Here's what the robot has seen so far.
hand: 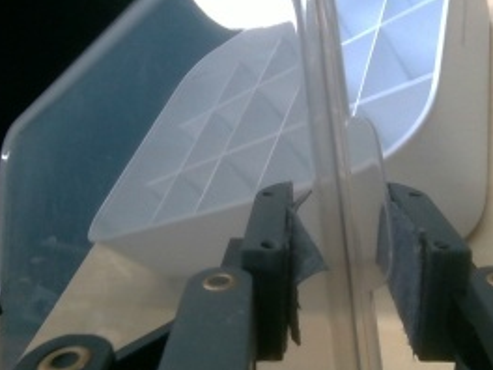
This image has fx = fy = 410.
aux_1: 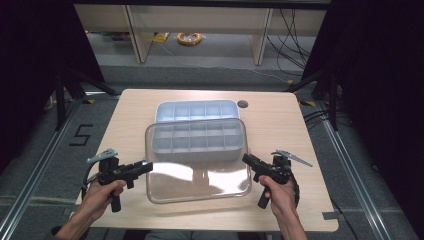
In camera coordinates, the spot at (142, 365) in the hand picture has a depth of seven centimetres.
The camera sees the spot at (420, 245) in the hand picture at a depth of seven centimetres.
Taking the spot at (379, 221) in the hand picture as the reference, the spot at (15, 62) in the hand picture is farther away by ninety-five centimetres.
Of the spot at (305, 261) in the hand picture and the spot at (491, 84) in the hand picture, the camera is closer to the spot at (305, 261) in the hand picture.
